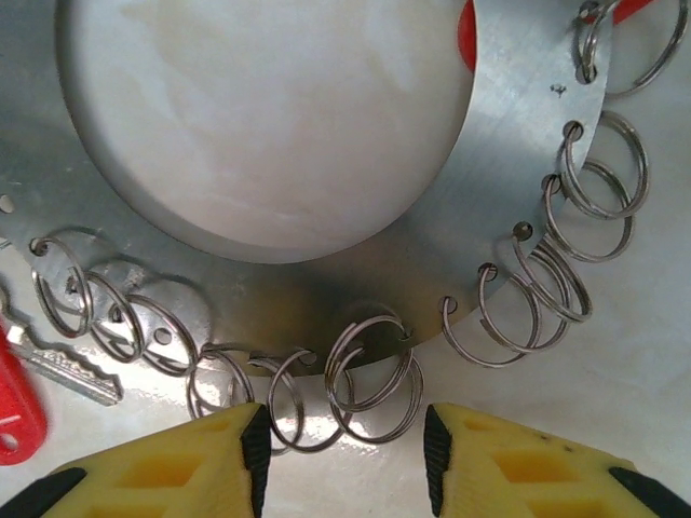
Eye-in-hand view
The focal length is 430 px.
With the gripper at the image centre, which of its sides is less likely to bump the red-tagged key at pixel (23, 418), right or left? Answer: right
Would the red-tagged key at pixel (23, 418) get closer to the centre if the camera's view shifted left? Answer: yes
